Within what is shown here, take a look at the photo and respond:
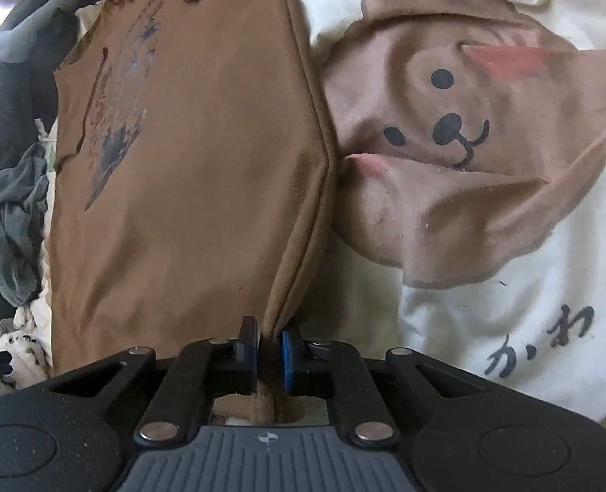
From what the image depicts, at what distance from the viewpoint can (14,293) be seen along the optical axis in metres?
0.614

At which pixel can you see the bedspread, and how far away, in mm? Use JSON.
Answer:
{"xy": [521, 250], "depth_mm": 137}

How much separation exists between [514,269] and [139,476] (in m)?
0.152

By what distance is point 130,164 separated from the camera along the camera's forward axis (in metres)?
0.338

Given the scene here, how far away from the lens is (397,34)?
0.564ft

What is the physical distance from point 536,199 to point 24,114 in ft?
3.318

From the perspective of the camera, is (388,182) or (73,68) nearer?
(388,182)

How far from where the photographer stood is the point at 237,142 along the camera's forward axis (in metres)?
0.237

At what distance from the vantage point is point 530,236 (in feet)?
0.441

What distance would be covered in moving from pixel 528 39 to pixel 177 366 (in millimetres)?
200

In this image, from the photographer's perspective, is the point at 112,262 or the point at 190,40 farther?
the point at 112,262

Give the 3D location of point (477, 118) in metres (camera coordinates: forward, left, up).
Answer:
(0.151, -0.083, 0.058)

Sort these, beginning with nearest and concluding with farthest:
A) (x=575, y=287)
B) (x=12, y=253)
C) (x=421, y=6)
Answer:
(x=575, y=287) → (x=421, y=6) → (x=12, y=253)

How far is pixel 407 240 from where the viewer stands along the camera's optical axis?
0.159 meters

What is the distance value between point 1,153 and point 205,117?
816mm

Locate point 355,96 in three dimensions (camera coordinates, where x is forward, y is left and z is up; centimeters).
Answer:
(18.3, -2.9, 7.9)

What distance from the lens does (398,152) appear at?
0.557 feet

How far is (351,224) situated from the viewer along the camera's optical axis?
188 mm
